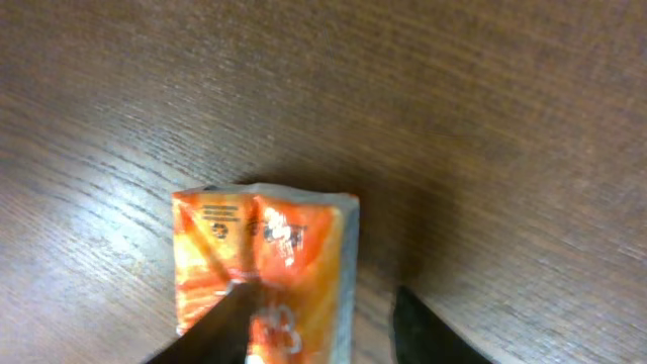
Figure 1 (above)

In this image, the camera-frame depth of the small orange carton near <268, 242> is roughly 8.6 centimetres.
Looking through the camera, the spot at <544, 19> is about 8.4 centimetres away.
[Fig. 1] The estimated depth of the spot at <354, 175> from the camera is 10.3 centimetres.
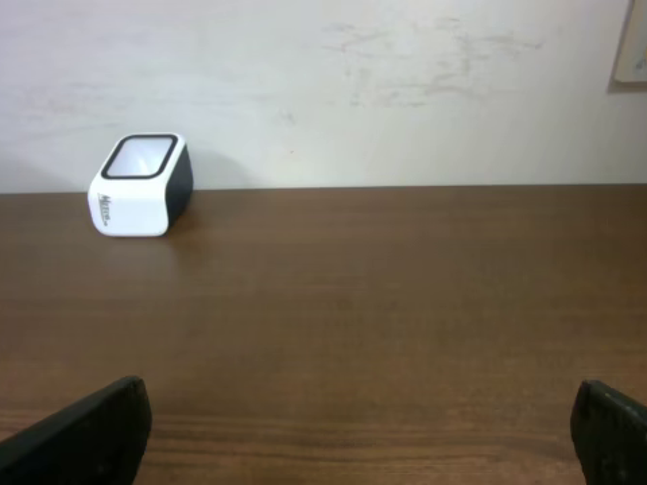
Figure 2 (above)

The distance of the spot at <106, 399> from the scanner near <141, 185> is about 46.1 centimetres.
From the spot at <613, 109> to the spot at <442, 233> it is 30.6 centimetres.
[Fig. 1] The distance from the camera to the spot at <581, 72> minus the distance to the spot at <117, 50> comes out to -4.0 centimetres.
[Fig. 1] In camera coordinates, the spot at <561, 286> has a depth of 9.0 centimetres.
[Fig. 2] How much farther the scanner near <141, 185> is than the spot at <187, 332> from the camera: 12.8 centimetres.
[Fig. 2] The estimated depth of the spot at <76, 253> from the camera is 50.3 centimetres.
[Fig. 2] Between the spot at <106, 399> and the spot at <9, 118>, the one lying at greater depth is the spot at <9, 118>.
